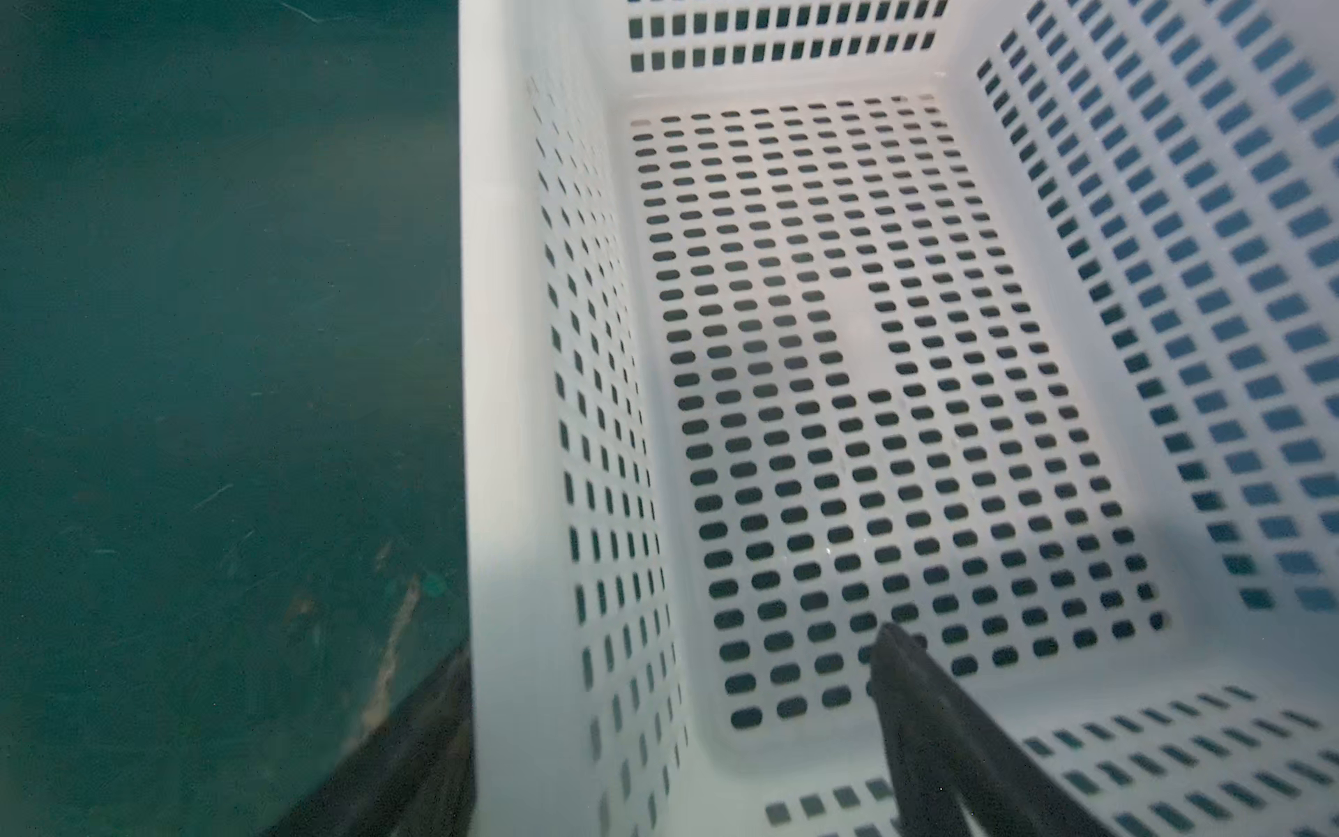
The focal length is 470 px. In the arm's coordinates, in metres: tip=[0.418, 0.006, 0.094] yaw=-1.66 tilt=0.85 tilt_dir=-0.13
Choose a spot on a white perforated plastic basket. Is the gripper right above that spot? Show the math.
White perforated plastic basket: at (904, 286)
Spot straight below the gripper: (660, 640)
Error right in the image ≈ 0.113 m
Error up in the image ≈ 0.135 m
Image right, in the arm's axes = (cos(yaw), sin(yaw)) = (cos(-1.66), sin(-1.66)) = (-0.089, -0.996)
Image up, in the arm's axes = (-sin(yaw), cos(yaw)) = (0.996, -0.089)
Move = error right × image right + error up × image up = 0.113 × (-0.089, -0.996) + 0.135 × (0.996, -0.089) = (0.124, -0.125) m
Target = tip + move = (0.418, 0.006) + (0.124, -0.125) = (0.542, -0.119) m
Distance to move = √(0.124² + (-0.125)²) = 0.176 m
Lined up (within 0.02 m)? 0.176 ≥ 0.02, so no
